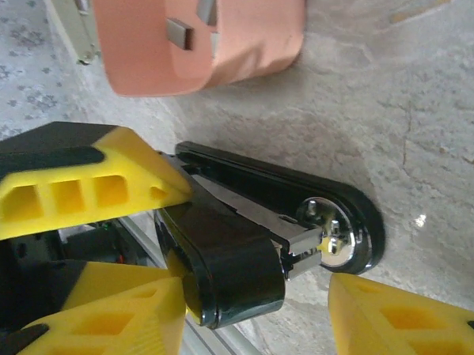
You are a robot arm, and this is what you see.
end-effector offset to the salmon tray at (261, 31): 0.1 inches right, then 2.8 inches up, then 1.6 inches forward
fingertip plane to the black stapler at (269, 220): 1.2 inches
end effector tip to the staples at (180, 32) distance: 5.9 inches
lateral move to align with the black stapler at (269, 220): 0.2 inches right
